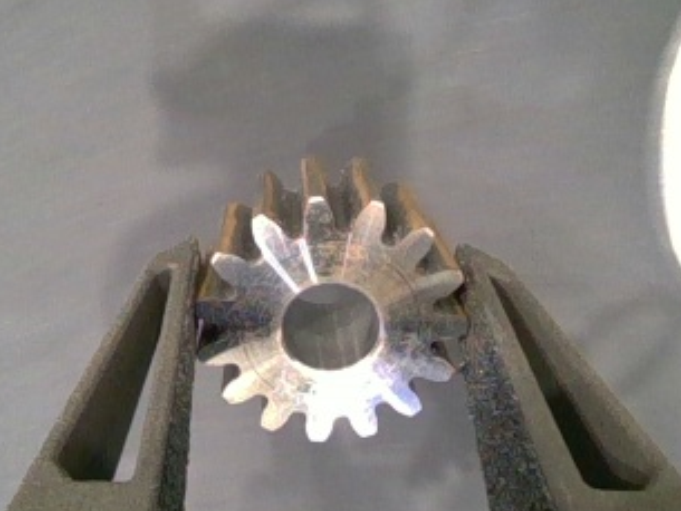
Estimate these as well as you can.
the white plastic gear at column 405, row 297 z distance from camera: 11.2 centimetres.
